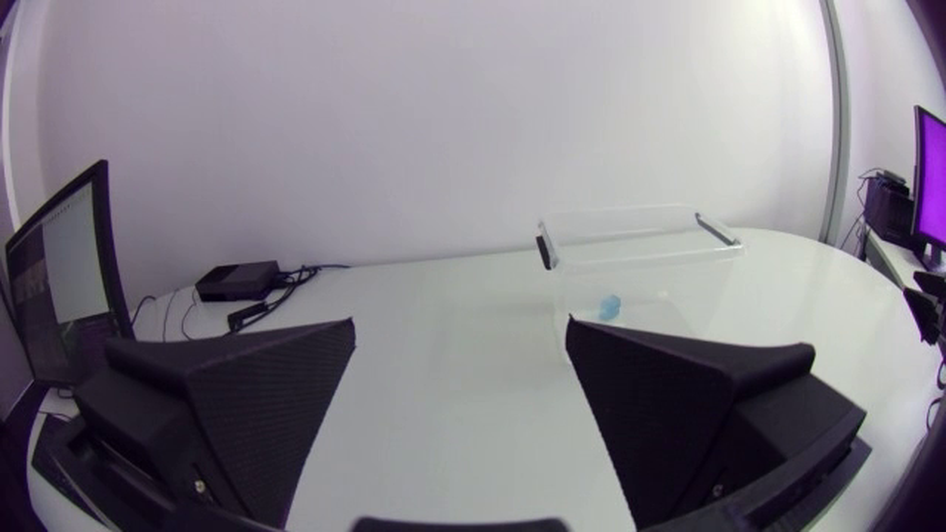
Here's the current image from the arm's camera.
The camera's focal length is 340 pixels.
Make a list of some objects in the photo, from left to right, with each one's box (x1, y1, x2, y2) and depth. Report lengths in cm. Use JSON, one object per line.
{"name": "black electronic box", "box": [195, 260, 279, 301], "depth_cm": 69.0}
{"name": "black cable", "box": [223, 265, 349, 335], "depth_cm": 79.2}
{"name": "clear plastic box", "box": [540, 205, 743, 341], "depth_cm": 33.7}
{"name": "blue object", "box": [599, 294, 621, 321], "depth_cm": 38.0}

